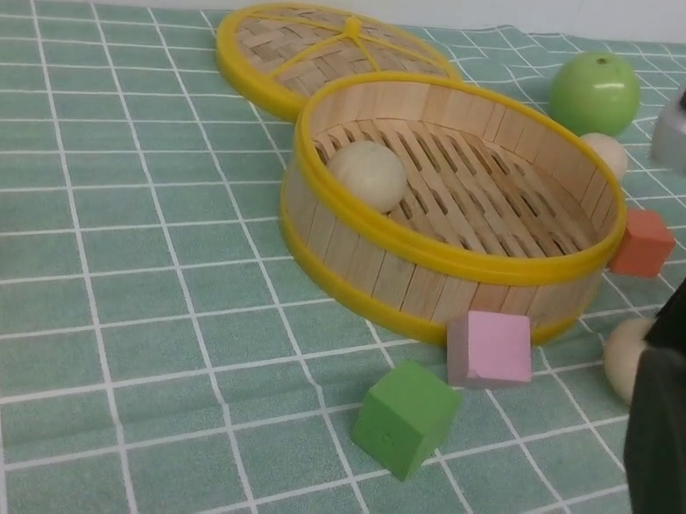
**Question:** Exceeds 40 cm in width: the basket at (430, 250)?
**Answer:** no

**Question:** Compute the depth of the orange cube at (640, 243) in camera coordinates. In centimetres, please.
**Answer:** 54.8 cm

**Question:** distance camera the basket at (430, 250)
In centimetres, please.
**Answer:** 42.0 cm

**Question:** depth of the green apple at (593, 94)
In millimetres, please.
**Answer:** 695 mm

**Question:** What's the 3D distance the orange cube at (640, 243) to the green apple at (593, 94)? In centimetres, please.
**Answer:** 19.3 cm

